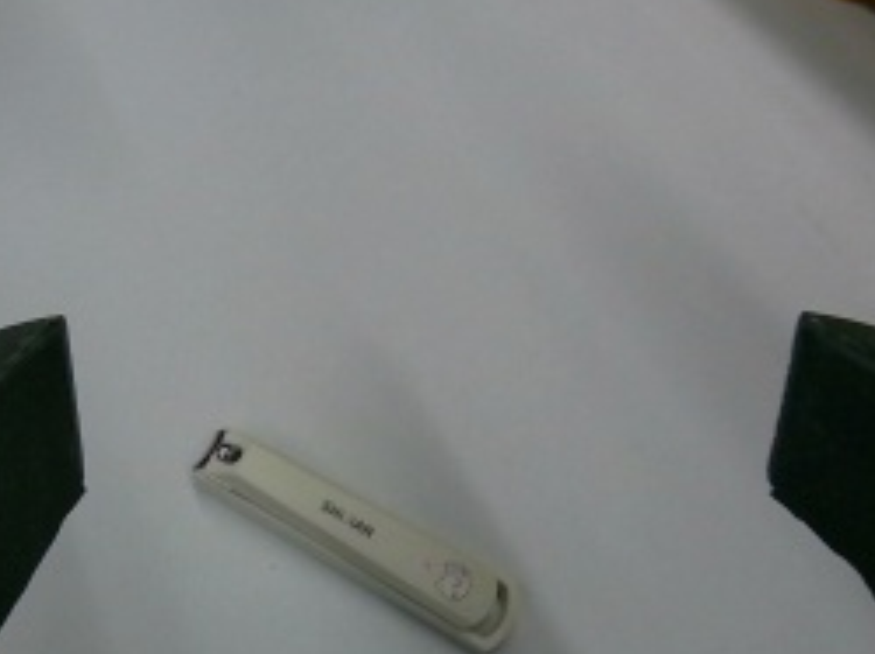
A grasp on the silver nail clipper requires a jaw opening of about 1.4 cm.
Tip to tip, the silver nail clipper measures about 7.2 cm.
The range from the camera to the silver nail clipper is 15.3 cm.
